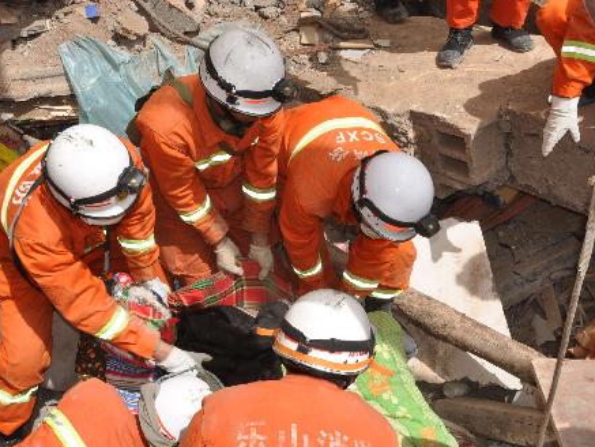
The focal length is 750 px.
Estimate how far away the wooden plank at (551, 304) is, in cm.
663.3
